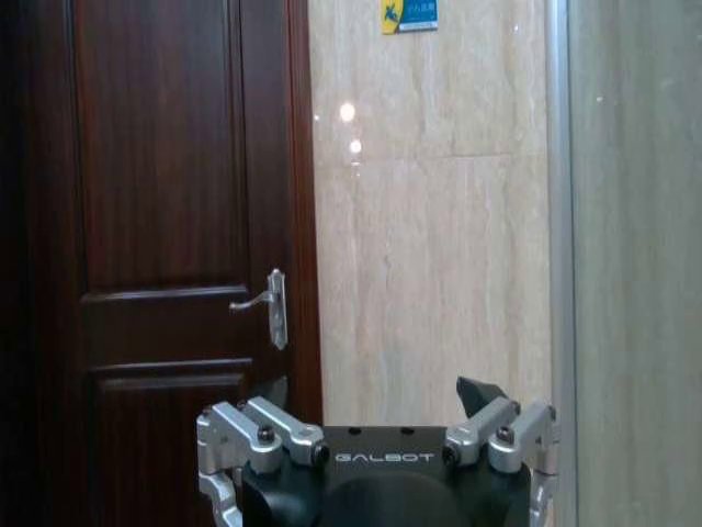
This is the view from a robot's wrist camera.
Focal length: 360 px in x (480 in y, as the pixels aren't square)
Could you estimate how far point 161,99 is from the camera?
0.897 meters
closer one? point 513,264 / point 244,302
point 513,264
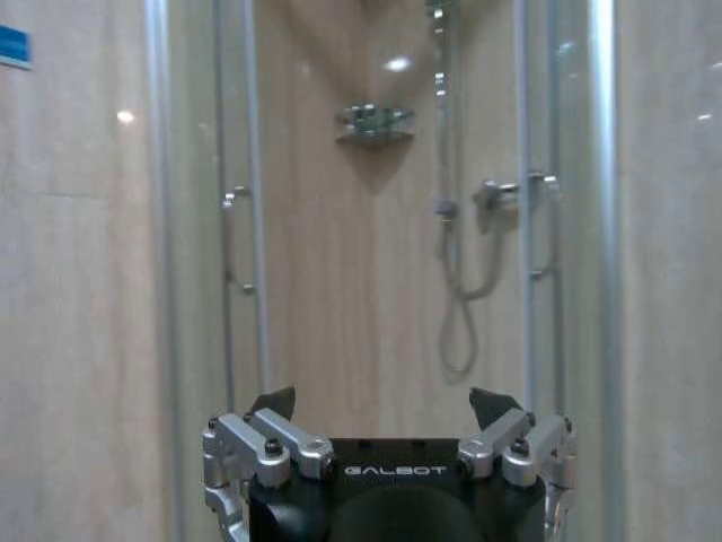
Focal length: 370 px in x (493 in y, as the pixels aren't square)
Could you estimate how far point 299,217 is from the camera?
1.295 meters
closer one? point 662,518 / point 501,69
point 662,518
